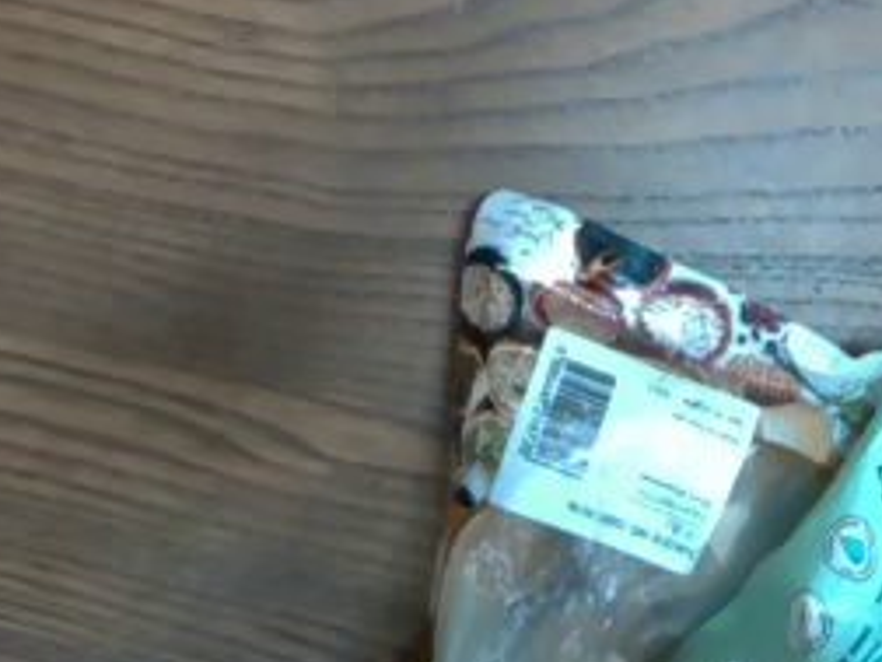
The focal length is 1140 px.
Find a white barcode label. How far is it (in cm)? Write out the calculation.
Location: (631, 439)
Opposite edges: (520, 414), (730, 492)
Size in the image = sqrt((730 - 520)^2 + (492 - 414)^2) = 224 px
True size ≈ 4.8 cm
Depth = focal length * true size / size in the image = 1140 * 4.8 / 224 = 24.4 cm
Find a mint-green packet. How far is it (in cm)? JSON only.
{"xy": [880, 597], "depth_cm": 22.6}
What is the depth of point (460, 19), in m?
0.280
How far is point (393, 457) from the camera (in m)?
0.274
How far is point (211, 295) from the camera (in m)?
0.279
